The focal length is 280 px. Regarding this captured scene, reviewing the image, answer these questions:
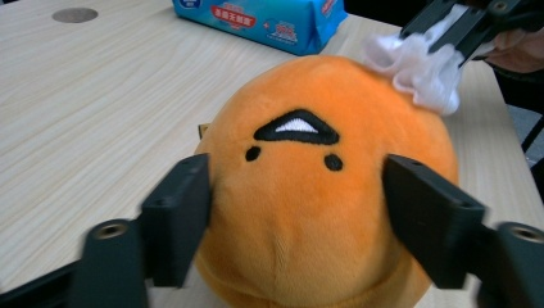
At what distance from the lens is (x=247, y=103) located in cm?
10.0

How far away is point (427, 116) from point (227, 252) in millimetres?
90

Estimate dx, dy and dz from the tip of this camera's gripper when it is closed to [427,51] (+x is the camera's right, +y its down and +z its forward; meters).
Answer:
(0.062, -0.054, 0.013)

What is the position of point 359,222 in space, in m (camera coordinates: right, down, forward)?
(0.024, 0.019, 0.077)

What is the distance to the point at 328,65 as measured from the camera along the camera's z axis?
104 mm

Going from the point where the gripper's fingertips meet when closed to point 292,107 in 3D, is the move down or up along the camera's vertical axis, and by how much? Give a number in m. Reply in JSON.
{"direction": "up", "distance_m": 0.023}

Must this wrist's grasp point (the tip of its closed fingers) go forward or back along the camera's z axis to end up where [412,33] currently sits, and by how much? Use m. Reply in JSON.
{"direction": "forward", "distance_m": 0.024}

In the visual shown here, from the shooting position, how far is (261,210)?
7.7 centimetres

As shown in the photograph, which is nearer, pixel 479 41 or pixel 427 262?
pixel 427 262

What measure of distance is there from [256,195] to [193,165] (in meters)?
0.022

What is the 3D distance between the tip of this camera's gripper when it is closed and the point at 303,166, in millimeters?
32

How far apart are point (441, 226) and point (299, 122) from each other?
0.160 feet

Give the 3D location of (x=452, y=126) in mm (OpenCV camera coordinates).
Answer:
(175, -27, 269)

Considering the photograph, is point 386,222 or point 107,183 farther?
point 107,183

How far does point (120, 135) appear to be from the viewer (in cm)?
21.4

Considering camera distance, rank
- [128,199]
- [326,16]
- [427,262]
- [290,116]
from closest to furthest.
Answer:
1. [427,262]
2. [290,116]
3. [128,199]
4. [326,16]

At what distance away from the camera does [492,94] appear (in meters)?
0.324

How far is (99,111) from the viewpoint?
0.230 m

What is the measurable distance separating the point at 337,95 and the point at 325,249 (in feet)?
0.172

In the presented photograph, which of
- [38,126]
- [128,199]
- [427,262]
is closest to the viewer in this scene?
[427,262]

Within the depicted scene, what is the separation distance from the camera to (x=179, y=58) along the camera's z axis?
0.300 metres

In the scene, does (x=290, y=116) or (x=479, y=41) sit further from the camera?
(x=479, y=41)

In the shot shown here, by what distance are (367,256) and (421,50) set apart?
0.307 ft

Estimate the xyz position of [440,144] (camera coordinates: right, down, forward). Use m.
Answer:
(0.061, -0.004, 0.101)

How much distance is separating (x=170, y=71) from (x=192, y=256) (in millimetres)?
250

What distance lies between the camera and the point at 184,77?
27.6cm

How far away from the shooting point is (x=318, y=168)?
0.269 ft
